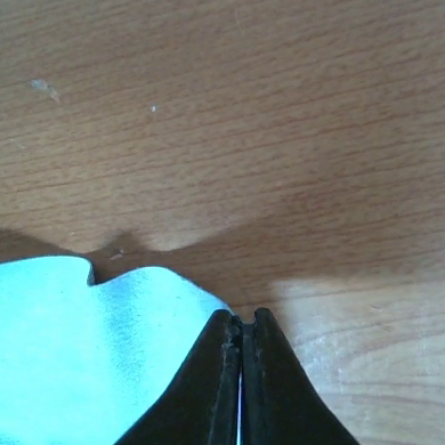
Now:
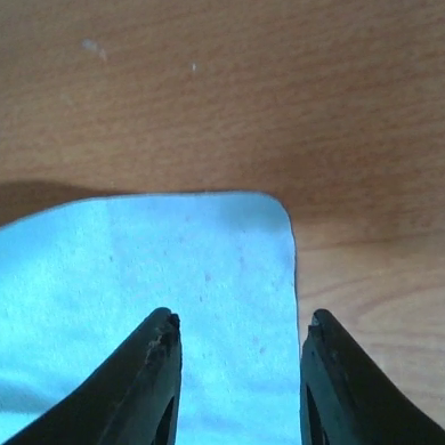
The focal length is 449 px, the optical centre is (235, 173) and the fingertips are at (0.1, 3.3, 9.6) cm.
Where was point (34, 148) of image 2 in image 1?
out of view
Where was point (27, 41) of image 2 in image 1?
out of view
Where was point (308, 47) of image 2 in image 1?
[276, 86]
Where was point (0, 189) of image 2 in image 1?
out of view
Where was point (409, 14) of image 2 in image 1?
[384, 49]
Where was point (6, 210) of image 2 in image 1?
out of view
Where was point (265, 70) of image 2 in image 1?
[231, 111]
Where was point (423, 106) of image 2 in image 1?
[402, 148]
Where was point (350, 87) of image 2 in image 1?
[323, 128]
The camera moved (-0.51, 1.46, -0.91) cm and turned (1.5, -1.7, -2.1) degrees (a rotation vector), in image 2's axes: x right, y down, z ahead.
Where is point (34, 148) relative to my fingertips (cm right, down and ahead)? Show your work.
Match in image 1: out of view, so can't triangulate
Depth by eye ≈ 13.5 cm
Right of the camera = (x - centre x) · depth / focal length = (34 - 235) · 13.5 / 449 = -6.0 cm
Down from the camera = (y - centre y) · depth / focal length = (148 - 173) · 13.5 / 449 = -0.8 cm
From the fingertips = (right, down, depth) - fingertips = (-6.0, -0.8, 13.5) - (0.1, 3.3, 9.6) = (-6.1, -4.1, 3.9) cm
Between the fingers? no
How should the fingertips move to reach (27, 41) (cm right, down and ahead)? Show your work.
Match in image 1: out of view, so can't triangulate
Depth by eye ≈ 13.0 cm
Right of the camera = (x - centre x) · depth / focal length = (27 - 235) · 13.0 / 449 = -6.0 cm
Down from the camera = (y - centre y) · depth / focal length = (41 - 173) · 13.0 / 449 = -3.8 cm
From the fingertips = (right, down, depth) - fingertips = (-6.0, -3.8, 13.0) - (0.1, 3.3, 9.6) = (-6.1, -7.1, 3.4) cm
Between the fingers? no
